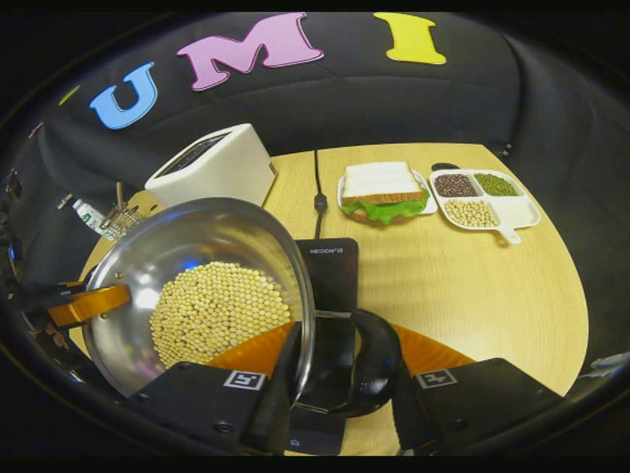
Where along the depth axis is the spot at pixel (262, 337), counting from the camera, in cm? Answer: Approx. 11.4 centimetres.
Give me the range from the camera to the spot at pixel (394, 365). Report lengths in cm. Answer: Approx. 7.9 centimetres.
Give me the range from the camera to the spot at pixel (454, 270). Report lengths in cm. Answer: Approx. 20.2 centimetres.
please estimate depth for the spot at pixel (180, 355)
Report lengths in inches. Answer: Approx. 5.9 inches.
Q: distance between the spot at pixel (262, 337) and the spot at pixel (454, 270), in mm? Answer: Approx. 206 millimetres.
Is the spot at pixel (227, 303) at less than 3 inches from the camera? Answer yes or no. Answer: No.
